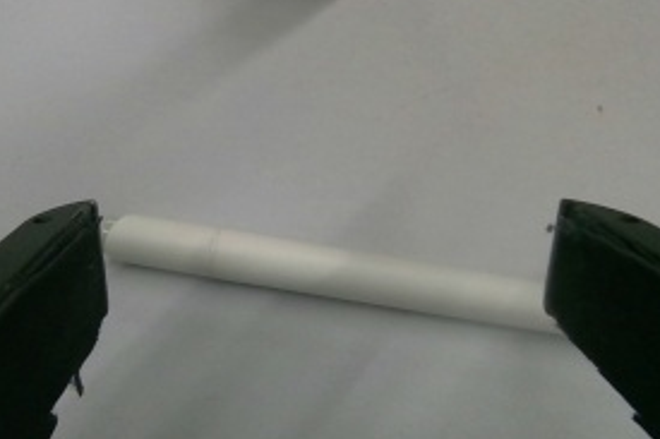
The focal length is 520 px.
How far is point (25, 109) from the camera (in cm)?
16.1
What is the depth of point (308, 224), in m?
0.15
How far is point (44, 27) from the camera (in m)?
0.18
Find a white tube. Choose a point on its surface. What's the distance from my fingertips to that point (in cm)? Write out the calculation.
Where the fingertips would meet: pixel (314, 229), depth: about 11.4 cm
White tube: pixel (248, 260), depth: about 12.9 cm
Forward = object depth - fingertip depth = 12.9 - 11.4 = 1.5 cm
Right of the fingertips: about -1.5 cm
Down from the fingertips: about 0.9 cm
Total distance = sqrt(forward^2 + right^2 + down^2) = sqrt(1.5^2 + (-1.5)^2 + 0.9^2) = 2.3 cm
